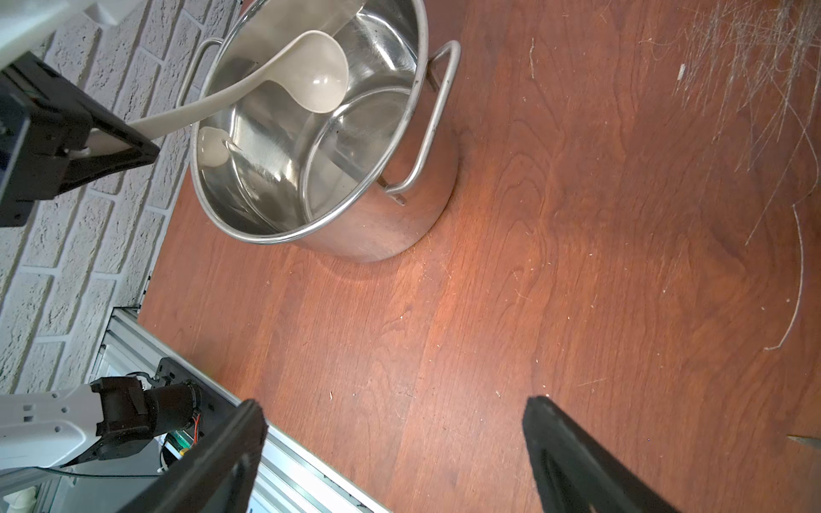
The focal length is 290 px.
Input: What's the offset between my fingertips and the spoon at (309, 66), per axis of my own frame?
Output: 11.5 cm to the left / 12.1 cm up / 36.3 cm forward.
Input: how far away is the steel pot at (338, 182) from the camera in this shot
Output: About 42.2 cm.
Input: Right or left: which way to slide the gripper toward the steel pot at (338, 182)?
Output: Left.
